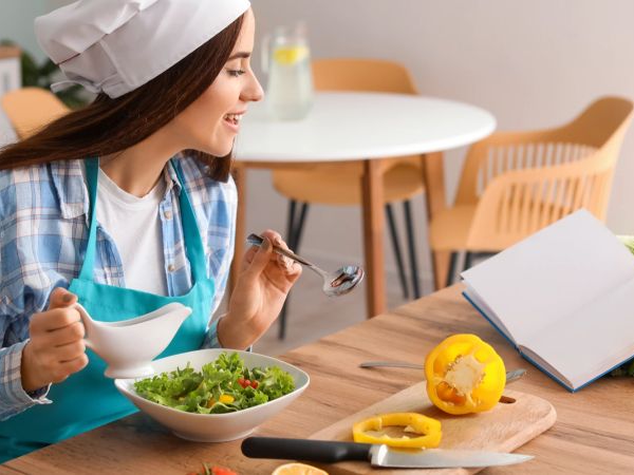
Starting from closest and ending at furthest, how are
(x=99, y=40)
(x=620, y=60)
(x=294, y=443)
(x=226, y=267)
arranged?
(x=294, y=443) < (x=99, y=40) < (x=226, y=267) < (x=620, y=60)

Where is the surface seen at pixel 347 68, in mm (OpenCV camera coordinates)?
(109, -618, 4296)

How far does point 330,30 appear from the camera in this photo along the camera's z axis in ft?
15.1

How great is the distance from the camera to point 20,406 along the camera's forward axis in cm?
146

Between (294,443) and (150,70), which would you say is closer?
(294,443)

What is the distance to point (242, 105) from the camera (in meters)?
1.66

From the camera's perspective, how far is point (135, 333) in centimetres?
132

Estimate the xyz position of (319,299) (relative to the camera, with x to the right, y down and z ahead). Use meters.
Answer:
(0.01, 0.23, 4.46)

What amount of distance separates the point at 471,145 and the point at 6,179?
231cm

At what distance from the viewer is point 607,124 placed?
3.56 meters

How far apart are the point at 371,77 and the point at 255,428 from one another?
3.04 m

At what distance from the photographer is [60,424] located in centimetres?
160

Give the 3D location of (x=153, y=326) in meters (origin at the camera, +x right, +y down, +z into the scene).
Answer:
(-0.19, 0.10, 1.33)

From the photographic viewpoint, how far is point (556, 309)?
1.65m

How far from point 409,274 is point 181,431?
336cm

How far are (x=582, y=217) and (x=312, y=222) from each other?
125 inches

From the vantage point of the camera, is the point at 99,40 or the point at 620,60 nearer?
the point at 99,40

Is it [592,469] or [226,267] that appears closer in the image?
[592,469]

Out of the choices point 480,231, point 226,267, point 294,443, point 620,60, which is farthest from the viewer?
point 620,60

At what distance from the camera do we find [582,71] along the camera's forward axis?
3981 millimetres

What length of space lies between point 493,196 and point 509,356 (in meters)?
1.63

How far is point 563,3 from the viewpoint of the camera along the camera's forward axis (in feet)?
13.0

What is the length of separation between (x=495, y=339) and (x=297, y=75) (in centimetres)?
187
